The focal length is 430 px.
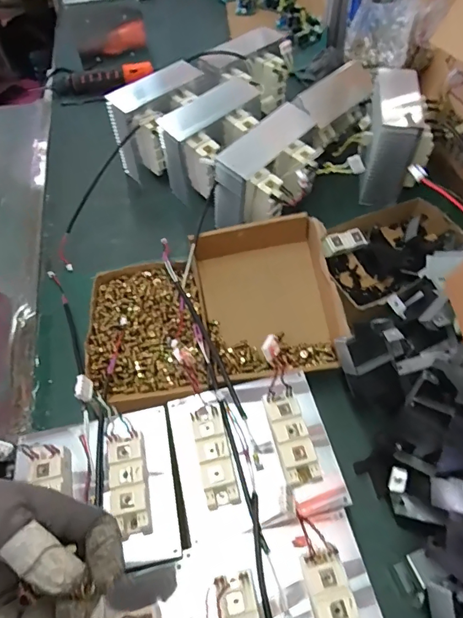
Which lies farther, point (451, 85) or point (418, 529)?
point (451, 85)

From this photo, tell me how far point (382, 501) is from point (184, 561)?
0.220 meters

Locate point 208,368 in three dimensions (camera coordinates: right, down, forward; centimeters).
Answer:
(-2.8, 7.2, 52.3)

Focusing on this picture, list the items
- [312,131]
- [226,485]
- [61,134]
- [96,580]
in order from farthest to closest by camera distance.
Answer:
1. [61,134]
2. [312,131]
3. [226,485]
4. [96,580]

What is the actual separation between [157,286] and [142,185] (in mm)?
269

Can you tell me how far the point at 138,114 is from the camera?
690 millimetres

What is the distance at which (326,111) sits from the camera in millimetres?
672

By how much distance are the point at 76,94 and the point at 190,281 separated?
2.083 feet

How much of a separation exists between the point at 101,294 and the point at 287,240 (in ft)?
0.901

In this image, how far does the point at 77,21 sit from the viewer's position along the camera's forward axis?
948 millimetres

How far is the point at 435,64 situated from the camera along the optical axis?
840 millimetres

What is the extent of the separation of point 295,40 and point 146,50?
0.356 m

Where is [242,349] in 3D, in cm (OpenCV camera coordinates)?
(1.5, 5.3, 57.0)

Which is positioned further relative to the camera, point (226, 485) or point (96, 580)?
point (226, 485)

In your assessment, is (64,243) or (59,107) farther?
(59,107)

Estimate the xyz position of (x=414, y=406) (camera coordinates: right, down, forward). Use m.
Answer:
(0.181, 0.097, 0.427)

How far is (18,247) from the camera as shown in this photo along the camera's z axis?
2.447 feet

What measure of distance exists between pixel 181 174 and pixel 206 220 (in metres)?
0.087

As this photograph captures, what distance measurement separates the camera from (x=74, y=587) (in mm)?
226

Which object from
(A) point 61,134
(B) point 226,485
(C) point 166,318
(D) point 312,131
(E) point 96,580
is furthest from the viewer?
(A) point 61,134

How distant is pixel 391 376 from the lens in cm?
44.7

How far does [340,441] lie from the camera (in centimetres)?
50.0

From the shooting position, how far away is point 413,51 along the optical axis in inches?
31.10
